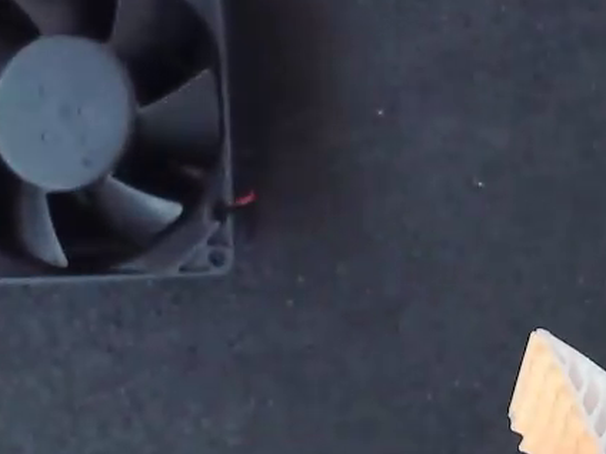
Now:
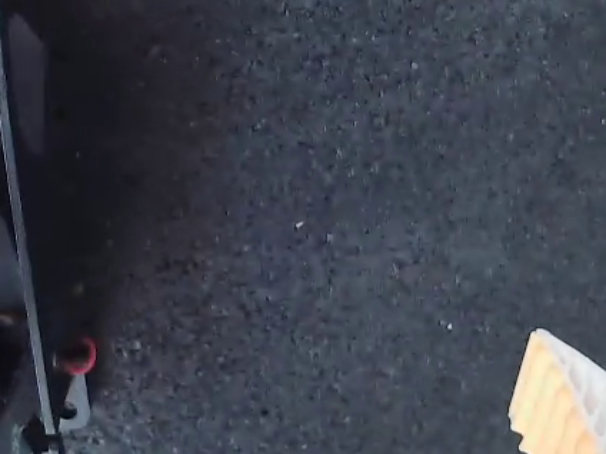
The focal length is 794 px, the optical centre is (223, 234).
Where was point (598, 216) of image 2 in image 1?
[569, 111]
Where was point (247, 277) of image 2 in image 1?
[349, 146]
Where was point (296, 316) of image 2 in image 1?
[380, 173]
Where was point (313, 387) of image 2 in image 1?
[393, 228]
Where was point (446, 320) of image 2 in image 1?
[478, 180]
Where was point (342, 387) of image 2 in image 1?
[413, 226]
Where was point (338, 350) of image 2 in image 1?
[408, 198]
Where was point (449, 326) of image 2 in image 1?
[480, 183]
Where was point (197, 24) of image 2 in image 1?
out of view
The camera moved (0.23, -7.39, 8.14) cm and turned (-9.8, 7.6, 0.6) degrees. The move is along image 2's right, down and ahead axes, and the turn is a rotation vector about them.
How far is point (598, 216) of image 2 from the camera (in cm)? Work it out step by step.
Match in image 1: (569, 111)
Lens distortion: too large to triangulate
Depth by eye ≈ 14.2 cm
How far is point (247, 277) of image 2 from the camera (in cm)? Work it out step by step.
Match in image 1: (349, 146)
Lens distortion: small
With the camera's turn undone = (349, 146) rotated by (9.8, -7.6, -0.6) degrees = (243, 5)
Parallax in y = 5 - 277 = -272 px
Pixels from centre = 5 - 234 = -229 px
Depth = (focal length × move down - pixels from centre × move ahead) / parallax = (794 × (-7.39) - (-229) × 8.14) / (-272) = (-5867.66 - (-1864.06)) / (-272) = -4003.6 / (-272) = 14.7 cm
